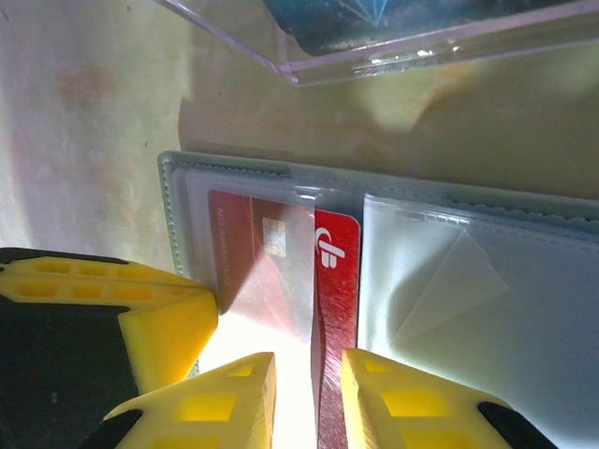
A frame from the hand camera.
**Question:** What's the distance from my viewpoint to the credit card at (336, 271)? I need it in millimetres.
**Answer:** About 95 millimetres

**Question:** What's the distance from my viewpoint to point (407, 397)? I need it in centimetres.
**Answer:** About 7.1 centimetres

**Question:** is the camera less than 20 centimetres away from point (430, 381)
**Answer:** Yes

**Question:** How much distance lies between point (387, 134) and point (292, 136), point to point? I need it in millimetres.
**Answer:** About 28 millimetres

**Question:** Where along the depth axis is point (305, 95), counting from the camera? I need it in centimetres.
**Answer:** About 9.2 centimetres

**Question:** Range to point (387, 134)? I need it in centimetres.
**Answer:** About 8.2 centimetres

